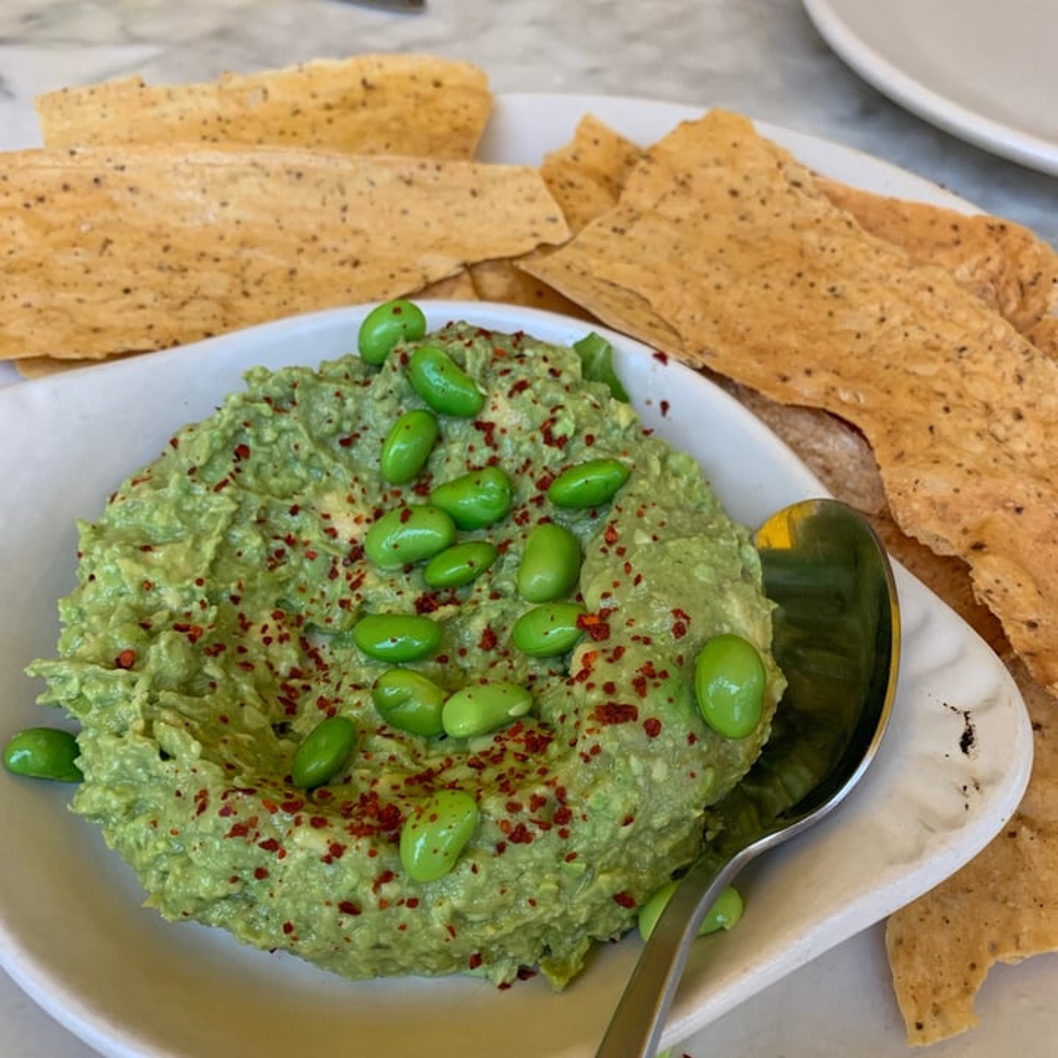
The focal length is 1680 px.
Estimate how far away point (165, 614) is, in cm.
24.6
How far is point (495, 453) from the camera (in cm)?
26.4
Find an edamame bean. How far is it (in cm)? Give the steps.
Location: (731, 685)
Opposite edges: (725, 634), (735, 738)
Span in pixels = √((735 - 725)² + (738 - 634)²) = 104 px
True span ≈ 1.4 cm
Distance from the camera = focal length · true span / span in pixels = 1680 · 1.4 / 104 = 22.6 cm
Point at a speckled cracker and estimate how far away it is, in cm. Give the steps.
Location: (291, 108)
Opposite edges: (40, 116), (490, 103)
Span in pixels = √((490 - 40)² + (116 - 103)²) = 450 px
True span ≈ 9.6 cm
Distance from the camera = focal length · true span / span in pixels = 1680 · 9.6 / 450 = 35.8 cm
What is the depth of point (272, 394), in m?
0.27
